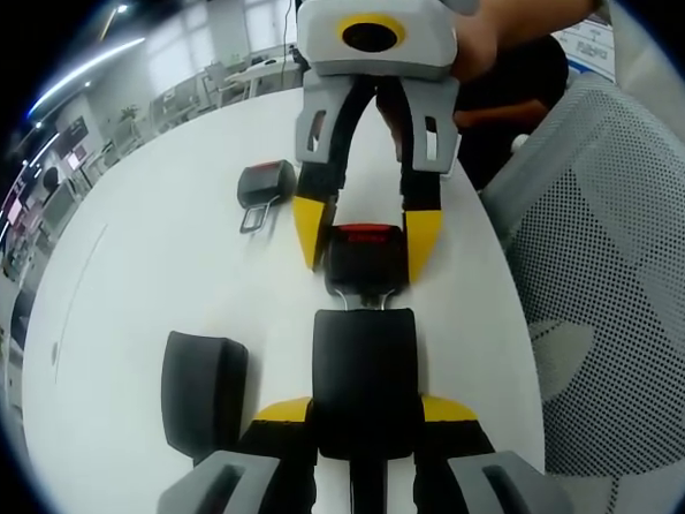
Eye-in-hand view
1. Camera distance of the spot at pixel (375, 82)?
That's 12.9 cm.
2. Camera distance of the spot at pixel (394, 264)?
That's 14.1 cm.
3. Camera distance of the spot at pixel (193, 123)?
That's 47.9 cm.
4. Camera distance of the spot at pixel (332, 171)?
That's 14.0 cm.
5. Camera distance of the spot at pixel (271, 331)?
That's 14.2 cm.
6. Camera distance of the spot at pixel (246, 155)?
That's 28.3 cm.
7. From where this photo was taken, how far away is the spot at pixel (214, 316)?
I'd estimate 15.0 cm.
